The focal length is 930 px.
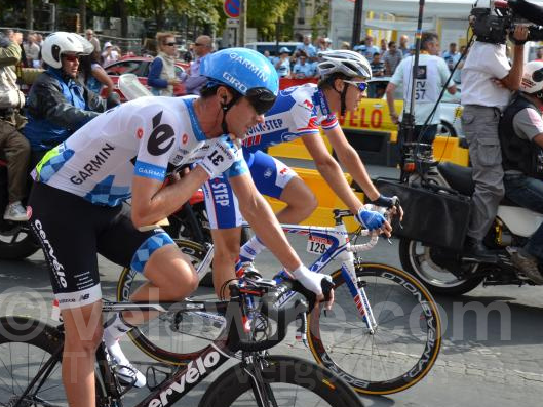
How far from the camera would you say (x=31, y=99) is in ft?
24.3

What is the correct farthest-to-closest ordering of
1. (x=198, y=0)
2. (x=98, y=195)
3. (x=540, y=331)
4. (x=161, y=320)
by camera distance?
(x=198, y=0) → (x=540, y=331) → (x=161, y=320) → (x=98, y=195)

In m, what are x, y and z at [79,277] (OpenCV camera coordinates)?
(-0.76, 0.29, 3.69)

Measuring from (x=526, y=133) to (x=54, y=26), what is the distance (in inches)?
1481

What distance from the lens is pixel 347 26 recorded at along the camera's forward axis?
84.7ft

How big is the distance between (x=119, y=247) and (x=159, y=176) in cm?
65

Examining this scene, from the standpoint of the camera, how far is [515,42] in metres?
6.99

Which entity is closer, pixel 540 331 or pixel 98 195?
pixel 98 195

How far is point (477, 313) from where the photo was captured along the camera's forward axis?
7.10 meters

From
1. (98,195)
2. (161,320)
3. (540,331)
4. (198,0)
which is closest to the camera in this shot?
(98,195)

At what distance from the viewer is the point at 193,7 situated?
46.5 meters

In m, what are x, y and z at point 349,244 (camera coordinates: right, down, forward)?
(0.45, 0.23, 5.32)

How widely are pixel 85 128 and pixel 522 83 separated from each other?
14.0ft

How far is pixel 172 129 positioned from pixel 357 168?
241cm

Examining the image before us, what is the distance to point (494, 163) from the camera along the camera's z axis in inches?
278

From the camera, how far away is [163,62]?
1052 centimetres

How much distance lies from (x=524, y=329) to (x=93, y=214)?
398cm

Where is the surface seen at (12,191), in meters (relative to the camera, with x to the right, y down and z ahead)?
(-2.10, -0.10, 7.50)

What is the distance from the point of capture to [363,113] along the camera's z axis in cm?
1724

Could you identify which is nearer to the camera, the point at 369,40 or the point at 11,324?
the point at 11,324

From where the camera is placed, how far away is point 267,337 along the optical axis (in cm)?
341

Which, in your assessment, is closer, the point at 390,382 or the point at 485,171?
the point at 390,382

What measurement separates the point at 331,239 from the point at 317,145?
2.19 feet
